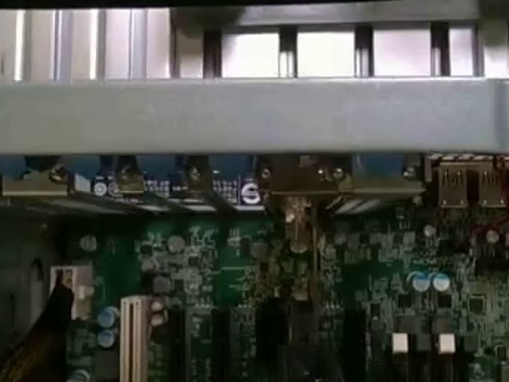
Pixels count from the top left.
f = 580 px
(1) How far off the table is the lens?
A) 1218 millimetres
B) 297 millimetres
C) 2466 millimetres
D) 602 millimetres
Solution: B) 297 millimetres
